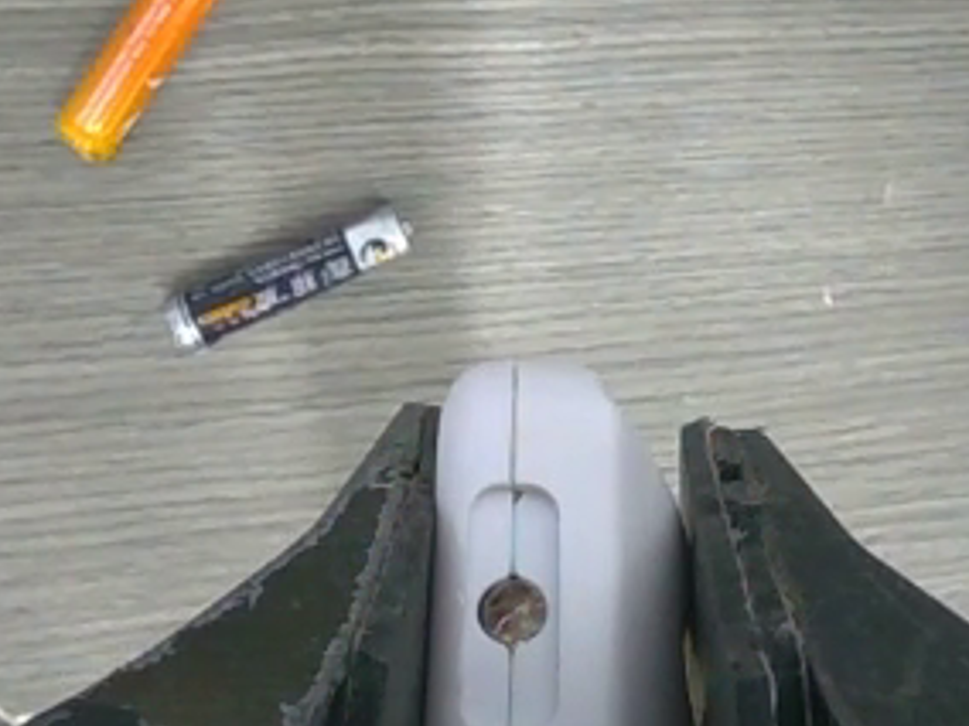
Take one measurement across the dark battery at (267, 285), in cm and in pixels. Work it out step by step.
Physical size ≈ 4.2 cm
Edge pixels: (171, 330), (400, 224)
Size in the image = √((400 - 171)² + (330 - 224)²) = 252 px
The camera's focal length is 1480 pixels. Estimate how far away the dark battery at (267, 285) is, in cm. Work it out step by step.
Depth = focal length × physical size / size in the image = 1480 × 4.2 / 252 = 24.7 cm
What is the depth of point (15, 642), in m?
0.263
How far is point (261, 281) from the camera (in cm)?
24.5
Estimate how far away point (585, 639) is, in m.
0.105
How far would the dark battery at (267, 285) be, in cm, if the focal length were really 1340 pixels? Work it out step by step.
Depth = focal length × physical size / size in the image = 1340 × 4.2 / 252 = 22.3 cm
